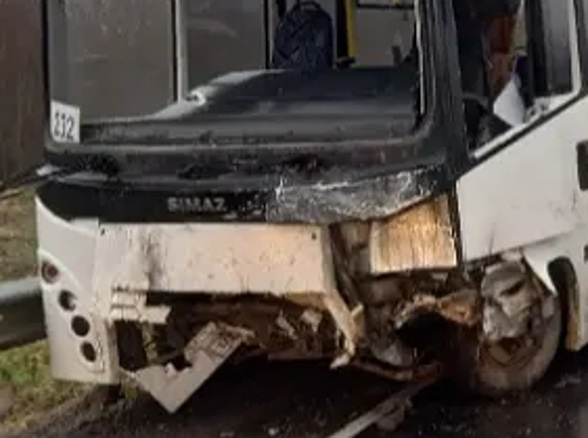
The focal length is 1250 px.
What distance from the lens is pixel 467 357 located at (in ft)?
22.0

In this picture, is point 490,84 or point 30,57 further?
point 30,57

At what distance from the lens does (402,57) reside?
6129 millimetres

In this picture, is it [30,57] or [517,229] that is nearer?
[517,229]

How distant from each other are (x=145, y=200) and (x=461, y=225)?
1502 mm

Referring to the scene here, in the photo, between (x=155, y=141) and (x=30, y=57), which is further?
(x=30, y=57)

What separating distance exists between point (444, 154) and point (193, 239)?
1238 mm

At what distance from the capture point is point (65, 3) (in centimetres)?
664

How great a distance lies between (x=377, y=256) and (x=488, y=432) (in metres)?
1.18

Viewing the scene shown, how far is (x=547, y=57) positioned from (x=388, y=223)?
1.55 meters

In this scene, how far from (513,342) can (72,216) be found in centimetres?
245

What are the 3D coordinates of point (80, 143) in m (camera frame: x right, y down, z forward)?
(-1.10, -0.39, 6.54)

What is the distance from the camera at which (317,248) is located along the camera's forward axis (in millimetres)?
5695

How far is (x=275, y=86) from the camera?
6.88 m

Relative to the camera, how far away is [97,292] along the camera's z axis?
6.21 m

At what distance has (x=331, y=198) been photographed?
18.5ft

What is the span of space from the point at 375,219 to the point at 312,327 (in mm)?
705

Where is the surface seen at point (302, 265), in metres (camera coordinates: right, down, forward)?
(0.04, 0.21, 5.72)

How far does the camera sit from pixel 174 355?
648 cm

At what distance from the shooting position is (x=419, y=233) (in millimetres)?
5762

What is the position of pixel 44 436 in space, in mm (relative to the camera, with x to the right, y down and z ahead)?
(-1293, 1128, 6709)
